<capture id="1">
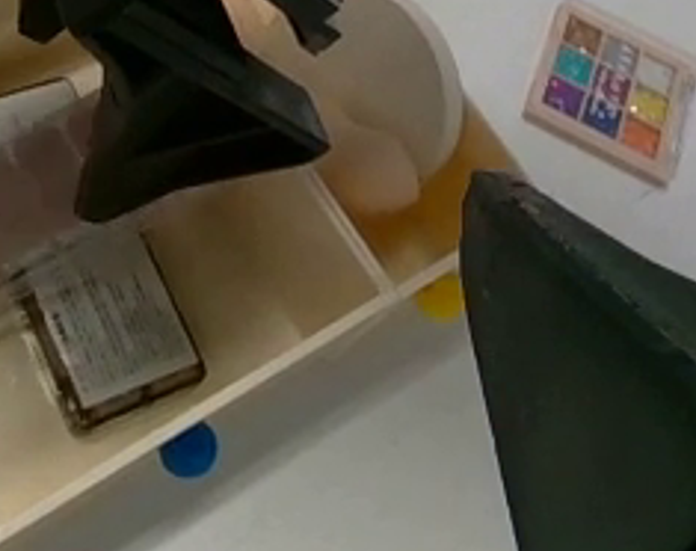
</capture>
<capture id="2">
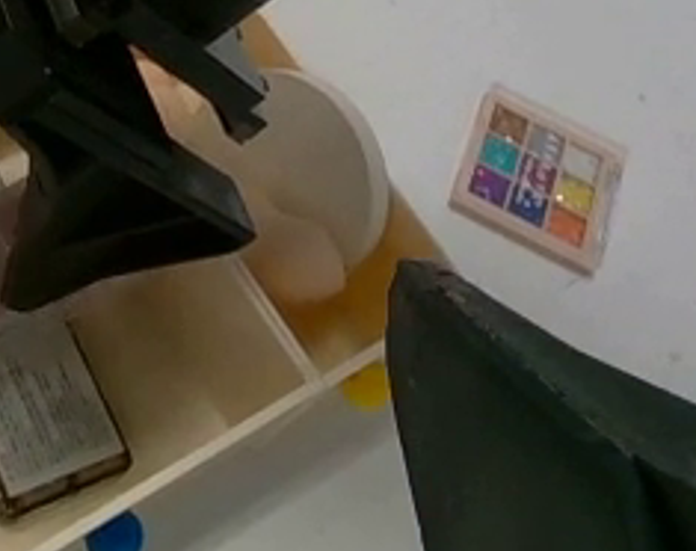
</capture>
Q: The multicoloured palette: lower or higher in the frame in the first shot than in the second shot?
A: higher
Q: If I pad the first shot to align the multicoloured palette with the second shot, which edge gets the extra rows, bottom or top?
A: top
